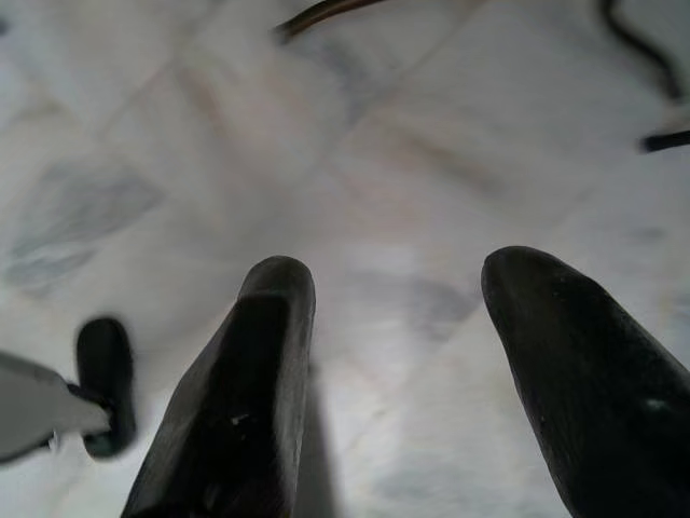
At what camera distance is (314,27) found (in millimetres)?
657

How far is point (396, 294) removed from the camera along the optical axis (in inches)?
25.14

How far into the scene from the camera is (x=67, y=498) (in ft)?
1.972

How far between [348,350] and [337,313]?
0.181 ft

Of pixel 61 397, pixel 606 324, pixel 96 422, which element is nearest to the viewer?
pixel 606 324

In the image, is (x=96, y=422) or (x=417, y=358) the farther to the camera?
(x=417, y=358)

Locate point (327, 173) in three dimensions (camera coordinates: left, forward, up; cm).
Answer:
(2.7, 64.3, 12.5)

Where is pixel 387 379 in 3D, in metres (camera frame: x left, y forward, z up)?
(-0.061, 0.630, -0.176)

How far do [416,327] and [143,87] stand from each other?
0.544 m

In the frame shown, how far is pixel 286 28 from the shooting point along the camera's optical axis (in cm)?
61.2

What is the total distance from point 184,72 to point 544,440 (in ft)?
2.342

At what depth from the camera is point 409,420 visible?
0.627m

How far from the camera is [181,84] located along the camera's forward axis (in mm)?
652

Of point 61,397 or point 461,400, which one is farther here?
point 461,400

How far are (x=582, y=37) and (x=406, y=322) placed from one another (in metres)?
0.696

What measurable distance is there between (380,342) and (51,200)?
0.525 m

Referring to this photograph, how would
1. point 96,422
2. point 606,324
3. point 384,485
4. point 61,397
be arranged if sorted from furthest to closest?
point 384,485 → point 96,422 → point 61,397 → point 606,324

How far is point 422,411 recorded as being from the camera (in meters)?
0.628

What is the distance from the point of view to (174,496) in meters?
0.060

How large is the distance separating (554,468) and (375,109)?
0.645 metres

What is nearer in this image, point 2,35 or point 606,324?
point 606,324

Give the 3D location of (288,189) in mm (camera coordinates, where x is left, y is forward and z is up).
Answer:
(84, 640, 100)

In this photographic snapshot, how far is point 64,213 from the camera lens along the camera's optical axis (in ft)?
2.076
